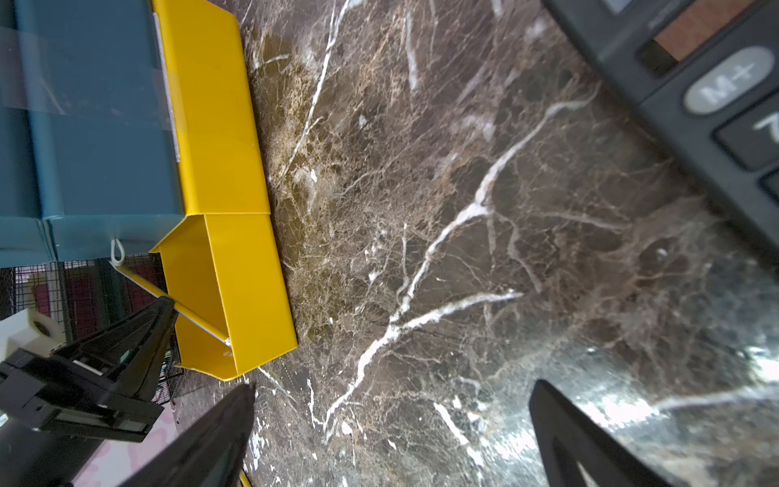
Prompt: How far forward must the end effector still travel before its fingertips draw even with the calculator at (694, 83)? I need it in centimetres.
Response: 3.0

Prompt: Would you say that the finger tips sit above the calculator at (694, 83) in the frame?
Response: no

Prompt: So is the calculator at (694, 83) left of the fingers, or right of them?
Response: right

